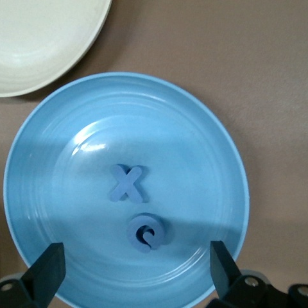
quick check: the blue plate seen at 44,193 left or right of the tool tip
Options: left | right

left

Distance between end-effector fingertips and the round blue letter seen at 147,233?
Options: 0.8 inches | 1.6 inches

1.6 inches

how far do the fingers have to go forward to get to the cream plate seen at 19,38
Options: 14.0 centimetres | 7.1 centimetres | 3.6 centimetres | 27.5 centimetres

7.1 centimetres

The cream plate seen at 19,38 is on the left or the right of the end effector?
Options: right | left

left

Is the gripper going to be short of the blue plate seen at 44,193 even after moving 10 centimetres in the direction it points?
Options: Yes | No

No

